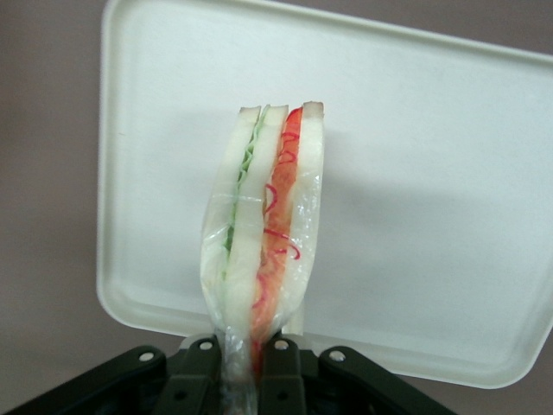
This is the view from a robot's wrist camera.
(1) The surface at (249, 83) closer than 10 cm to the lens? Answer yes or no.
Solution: No
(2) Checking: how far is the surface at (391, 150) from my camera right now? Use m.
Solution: 0.248
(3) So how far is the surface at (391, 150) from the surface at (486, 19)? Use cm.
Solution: 10.2
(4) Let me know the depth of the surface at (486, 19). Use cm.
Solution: 22.1
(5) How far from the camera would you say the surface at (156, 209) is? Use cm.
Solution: 27.1
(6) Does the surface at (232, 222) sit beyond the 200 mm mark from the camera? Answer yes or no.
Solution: No
